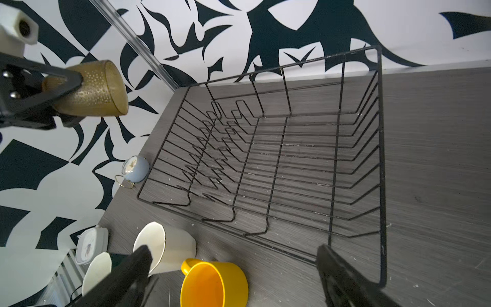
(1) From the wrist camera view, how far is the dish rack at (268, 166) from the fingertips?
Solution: 0.325 meters
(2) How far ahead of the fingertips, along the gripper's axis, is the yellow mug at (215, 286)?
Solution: 0.127 meters
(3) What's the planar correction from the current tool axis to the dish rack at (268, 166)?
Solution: Right by 0.085 meters, down by 0.120 meters
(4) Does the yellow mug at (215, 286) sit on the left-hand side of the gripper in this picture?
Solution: Yes
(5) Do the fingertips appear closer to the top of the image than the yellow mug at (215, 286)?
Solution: Yes
